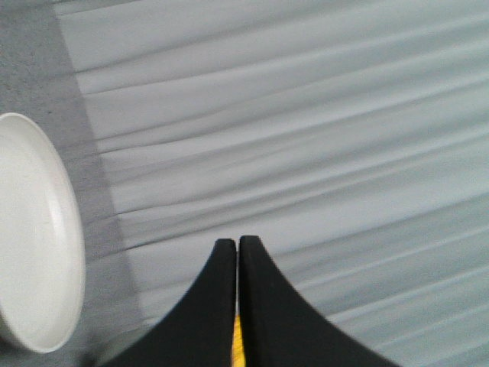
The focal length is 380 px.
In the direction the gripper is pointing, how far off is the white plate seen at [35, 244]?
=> Looks like 22.8 cm.
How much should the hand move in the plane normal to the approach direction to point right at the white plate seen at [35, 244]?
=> Shift 19.4 cm to the left and 13.8 cm down.
